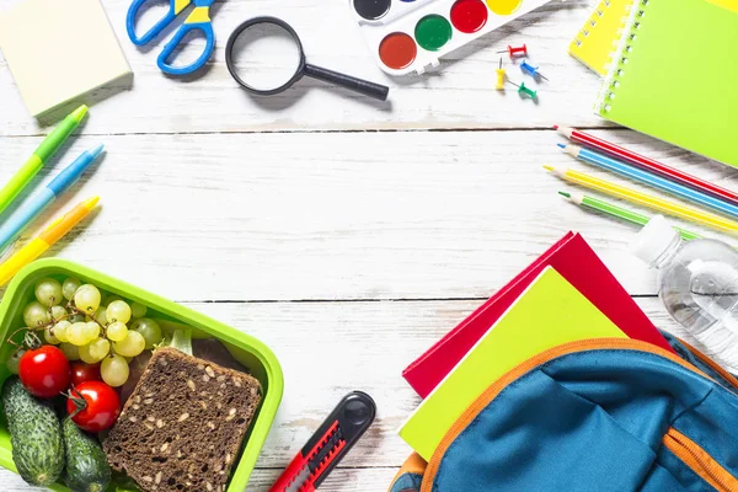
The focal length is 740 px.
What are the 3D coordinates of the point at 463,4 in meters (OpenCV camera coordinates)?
(0.09, -0.24, 0.74)

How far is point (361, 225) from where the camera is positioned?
2.48 feet

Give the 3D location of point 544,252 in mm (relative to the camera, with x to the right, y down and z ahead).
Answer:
(175, 7, 742)

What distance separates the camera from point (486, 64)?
0.75 m

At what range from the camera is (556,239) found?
2.47 ft

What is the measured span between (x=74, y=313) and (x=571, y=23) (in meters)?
0.55

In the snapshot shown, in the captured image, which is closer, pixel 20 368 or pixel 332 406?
pixel 20 368

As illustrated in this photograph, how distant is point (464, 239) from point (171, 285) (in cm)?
30

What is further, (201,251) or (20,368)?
(201,251)

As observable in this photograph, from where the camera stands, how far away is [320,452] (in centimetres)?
71

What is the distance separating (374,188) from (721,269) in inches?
13.8

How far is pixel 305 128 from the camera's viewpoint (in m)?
0.76

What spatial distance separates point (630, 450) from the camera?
0.64 metres

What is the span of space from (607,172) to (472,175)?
136 mm

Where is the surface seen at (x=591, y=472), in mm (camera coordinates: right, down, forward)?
(192, 197, 644)

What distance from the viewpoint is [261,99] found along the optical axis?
0.76 meters

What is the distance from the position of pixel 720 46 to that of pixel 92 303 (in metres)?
0.64

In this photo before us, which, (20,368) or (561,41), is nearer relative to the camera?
(20,368)

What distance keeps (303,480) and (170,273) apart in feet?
0.80

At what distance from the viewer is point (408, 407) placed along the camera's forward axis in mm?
744

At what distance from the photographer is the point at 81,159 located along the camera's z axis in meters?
0.74
